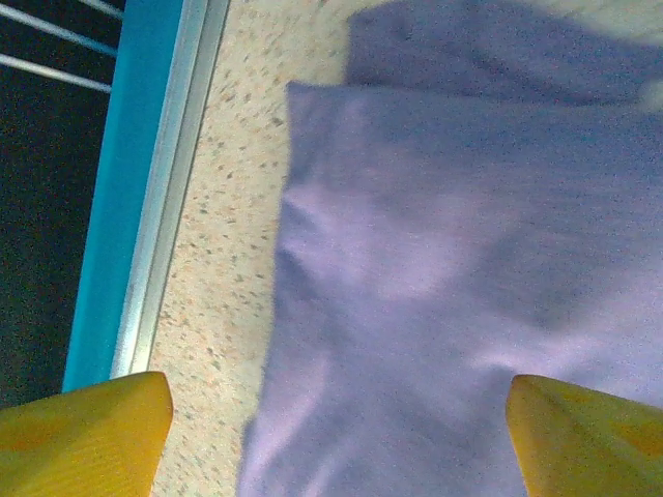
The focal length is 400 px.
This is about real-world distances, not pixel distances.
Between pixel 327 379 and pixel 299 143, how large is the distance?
0.100 m

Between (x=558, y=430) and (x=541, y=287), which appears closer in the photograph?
(x=558, y=430)

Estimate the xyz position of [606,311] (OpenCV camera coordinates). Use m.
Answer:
(0.090, 0.021, 0.130)

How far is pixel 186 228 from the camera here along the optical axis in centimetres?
19.2

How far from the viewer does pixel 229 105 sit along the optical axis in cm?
17.7

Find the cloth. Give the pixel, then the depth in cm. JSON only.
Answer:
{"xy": [466, 259], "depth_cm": 14.6}

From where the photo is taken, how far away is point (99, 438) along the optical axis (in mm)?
68

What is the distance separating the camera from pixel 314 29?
159 millimetres

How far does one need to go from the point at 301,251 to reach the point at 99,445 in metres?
0.111

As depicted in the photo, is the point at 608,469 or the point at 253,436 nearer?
the point at 608,469

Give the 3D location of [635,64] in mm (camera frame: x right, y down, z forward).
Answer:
(93, -56, 122)

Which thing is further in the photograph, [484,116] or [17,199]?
[17,199]

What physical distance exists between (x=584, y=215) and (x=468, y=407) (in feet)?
0.262

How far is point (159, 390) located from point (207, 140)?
125mm

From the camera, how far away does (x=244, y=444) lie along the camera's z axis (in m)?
0.194

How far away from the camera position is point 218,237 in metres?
0.186

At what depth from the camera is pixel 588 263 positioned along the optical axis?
0.432 feet

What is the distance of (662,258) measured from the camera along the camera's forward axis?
12.2 centimetres
